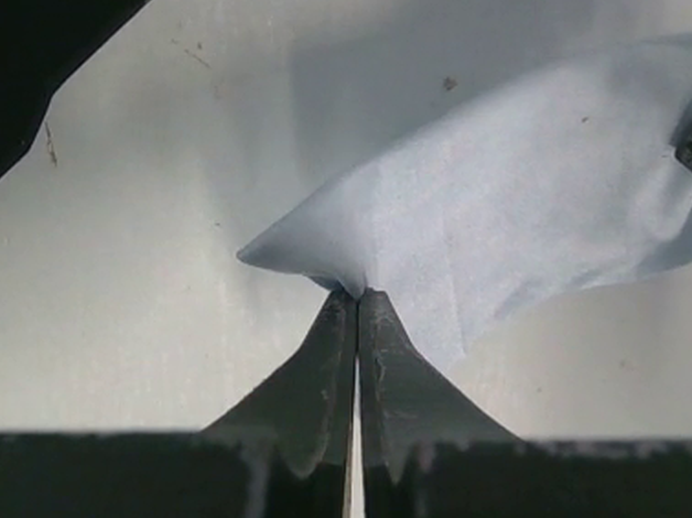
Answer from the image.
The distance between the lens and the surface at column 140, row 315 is 18.9 cm.
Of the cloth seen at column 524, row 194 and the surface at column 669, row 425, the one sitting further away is the surface at column 669, row 425.
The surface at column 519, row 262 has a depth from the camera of 18.4 cm.
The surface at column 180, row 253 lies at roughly 18.6 cm from the camera.
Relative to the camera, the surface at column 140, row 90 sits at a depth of 16.6 cm.
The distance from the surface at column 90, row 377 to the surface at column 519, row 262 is 11.5 cm.
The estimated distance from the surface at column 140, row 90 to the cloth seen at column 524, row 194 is 9.5 cm.
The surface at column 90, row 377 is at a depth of 19.0 cm.
